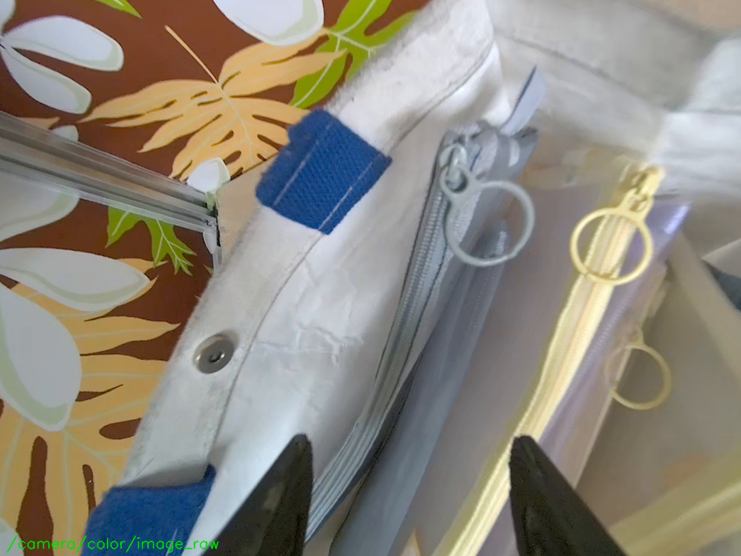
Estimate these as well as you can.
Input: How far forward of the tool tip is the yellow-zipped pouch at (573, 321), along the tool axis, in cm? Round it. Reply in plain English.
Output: Around 4 cm forward.
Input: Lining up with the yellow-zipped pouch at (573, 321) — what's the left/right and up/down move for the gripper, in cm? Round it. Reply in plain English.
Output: Move 6 cm right and 1 cm up.
